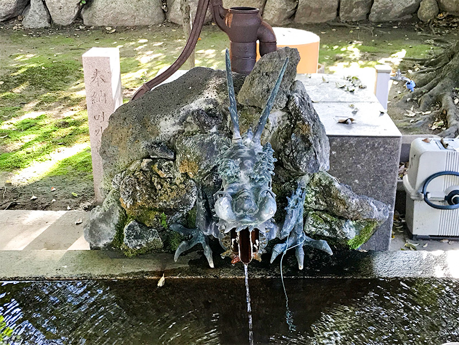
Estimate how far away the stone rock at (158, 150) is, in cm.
277.0
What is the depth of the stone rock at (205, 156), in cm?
267.6
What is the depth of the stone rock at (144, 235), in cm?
283.0
